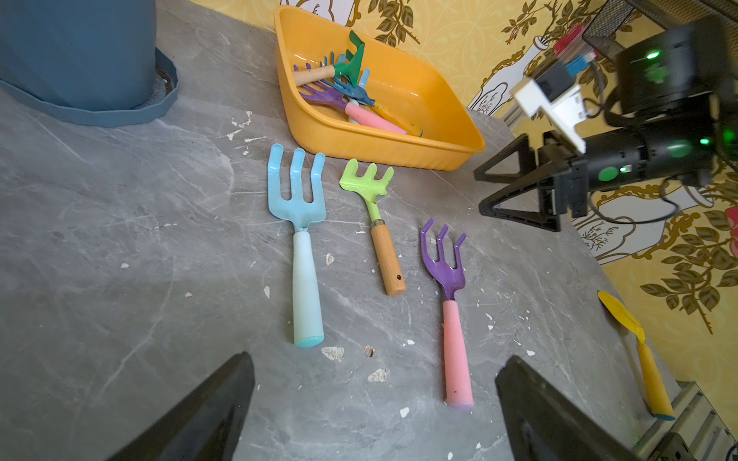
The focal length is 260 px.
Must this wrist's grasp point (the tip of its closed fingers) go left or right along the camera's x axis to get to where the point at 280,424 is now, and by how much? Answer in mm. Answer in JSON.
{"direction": "left", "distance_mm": 68}

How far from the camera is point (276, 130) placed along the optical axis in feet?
1.148

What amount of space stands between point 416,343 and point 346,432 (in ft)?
0.347

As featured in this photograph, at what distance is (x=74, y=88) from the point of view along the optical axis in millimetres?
214

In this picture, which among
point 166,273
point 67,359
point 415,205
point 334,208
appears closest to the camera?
point 67,359

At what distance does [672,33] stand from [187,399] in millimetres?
373

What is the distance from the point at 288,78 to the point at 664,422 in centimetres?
72.0

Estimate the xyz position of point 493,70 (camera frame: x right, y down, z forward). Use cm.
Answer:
(33.6, -39.3, 70.6)

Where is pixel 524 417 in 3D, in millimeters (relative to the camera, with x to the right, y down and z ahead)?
(48, 57, 81)

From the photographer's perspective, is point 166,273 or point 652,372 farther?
point 652,372

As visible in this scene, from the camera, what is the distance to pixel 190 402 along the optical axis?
0.070 metres

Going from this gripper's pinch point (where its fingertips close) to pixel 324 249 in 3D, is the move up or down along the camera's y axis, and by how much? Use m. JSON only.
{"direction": "up", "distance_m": 0.024}

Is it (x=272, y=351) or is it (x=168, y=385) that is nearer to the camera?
(x=168, y=385)

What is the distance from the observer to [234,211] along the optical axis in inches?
10.39

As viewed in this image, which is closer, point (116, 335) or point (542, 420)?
point (542, 420)

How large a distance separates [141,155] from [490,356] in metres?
0.435

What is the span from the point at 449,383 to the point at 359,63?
1.523 ft

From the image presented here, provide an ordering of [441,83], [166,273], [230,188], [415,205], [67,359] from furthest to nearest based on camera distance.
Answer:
[441,83], [415,205], [230,188], [166,273], [67,359]

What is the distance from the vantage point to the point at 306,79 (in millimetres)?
393

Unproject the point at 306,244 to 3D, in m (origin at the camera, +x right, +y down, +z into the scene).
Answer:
(-0.065, 0.020, 0.260)

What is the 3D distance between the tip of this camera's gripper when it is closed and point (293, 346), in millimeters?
155

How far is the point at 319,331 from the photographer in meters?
0.221

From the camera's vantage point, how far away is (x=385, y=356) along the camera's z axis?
0.258m

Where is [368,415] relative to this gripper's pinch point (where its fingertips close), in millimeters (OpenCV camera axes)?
(-2, 107, 130)

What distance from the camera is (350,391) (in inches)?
8.98

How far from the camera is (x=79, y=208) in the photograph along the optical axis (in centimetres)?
20.6

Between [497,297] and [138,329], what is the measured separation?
1.326 feet
